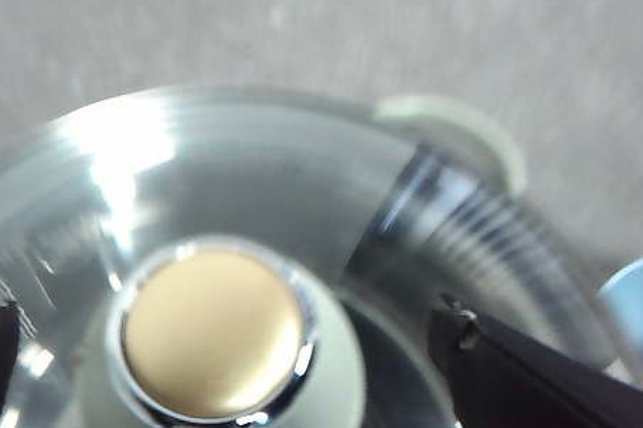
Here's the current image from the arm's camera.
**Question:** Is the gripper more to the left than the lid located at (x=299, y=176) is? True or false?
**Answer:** true

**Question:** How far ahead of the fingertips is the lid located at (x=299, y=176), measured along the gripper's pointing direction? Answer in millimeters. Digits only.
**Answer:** 118

